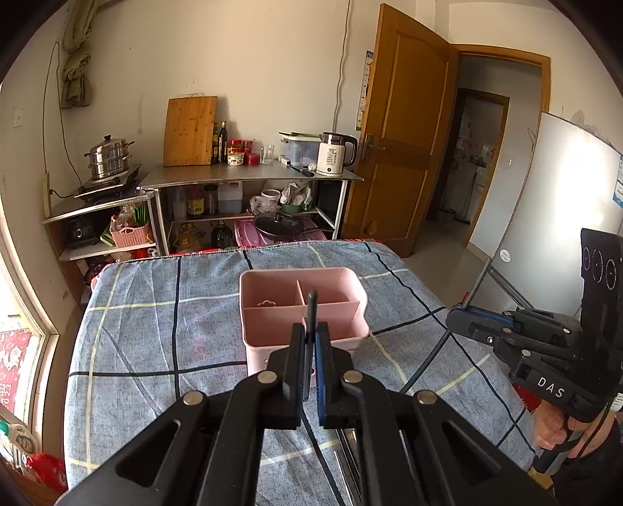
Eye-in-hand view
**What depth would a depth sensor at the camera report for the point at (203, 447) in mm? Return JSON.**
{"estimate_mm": 54}

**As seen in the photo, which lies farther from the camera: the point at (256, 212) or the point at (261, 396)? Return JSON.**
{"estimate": "point at (256, 212)"}

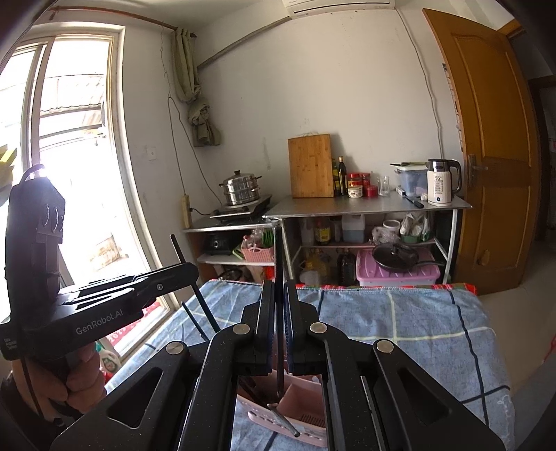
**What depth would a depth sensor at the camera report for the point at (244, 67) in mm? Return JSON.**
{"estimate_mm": 1311}

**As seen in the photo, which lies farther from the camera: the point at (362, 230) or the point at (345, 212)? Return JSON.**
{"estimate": "point at (362, 230)"}

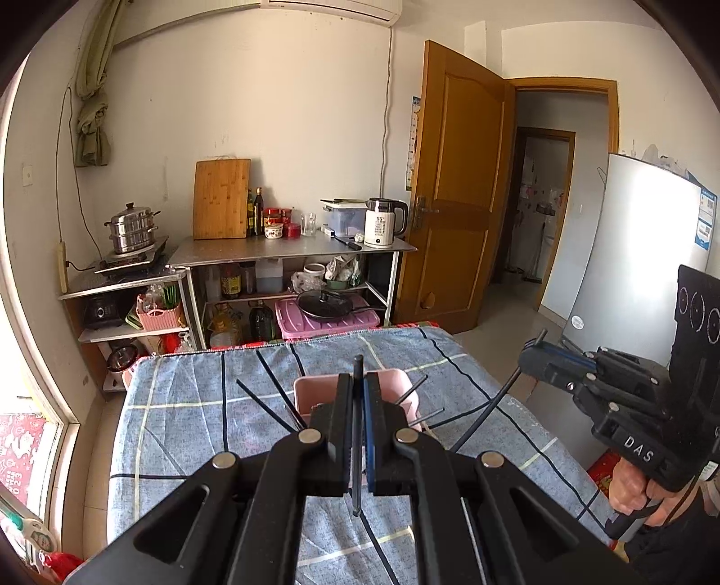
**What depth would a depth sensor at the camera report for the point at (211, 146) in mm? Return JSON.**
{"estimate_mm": 1153}

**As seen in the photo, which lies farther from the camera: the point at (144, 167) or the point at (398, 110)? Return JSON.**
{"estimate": "point at (398, 110)"}

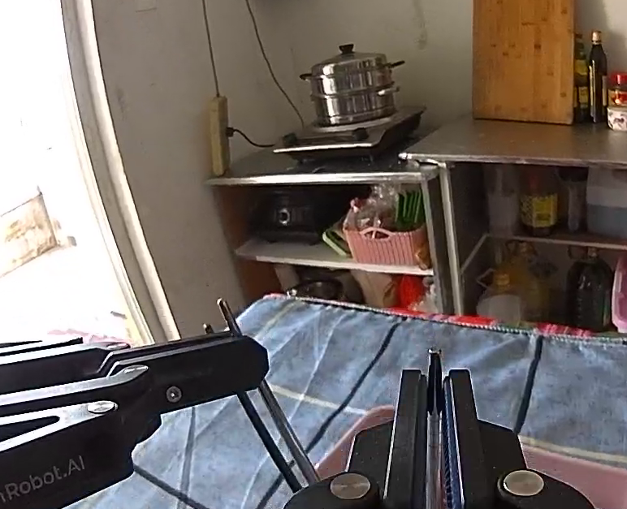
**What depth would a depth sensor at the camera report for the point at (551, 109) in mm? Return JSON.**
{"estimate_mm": 1250}

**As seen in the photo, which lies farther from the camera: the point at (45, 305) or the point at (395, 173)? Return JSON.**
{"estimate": "point at (45, 305)"}

